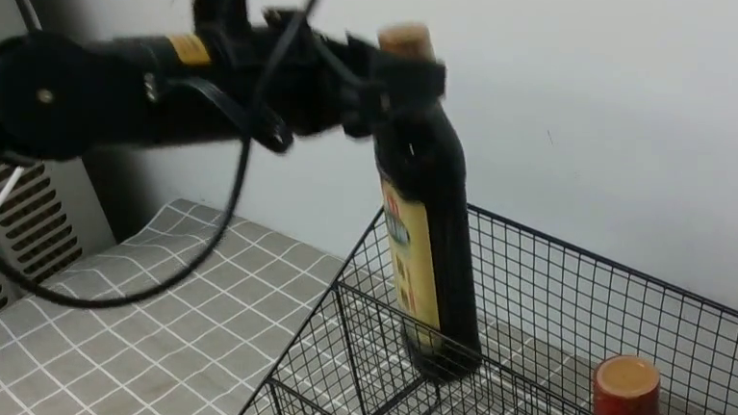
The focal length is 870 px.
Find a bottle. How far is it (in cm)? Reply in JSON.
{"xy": [420, 159], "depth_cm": 54.9}
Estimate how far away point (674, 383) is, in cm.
82.0
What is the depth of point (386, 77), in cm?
51.5
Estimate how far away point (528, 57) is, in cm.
71.3
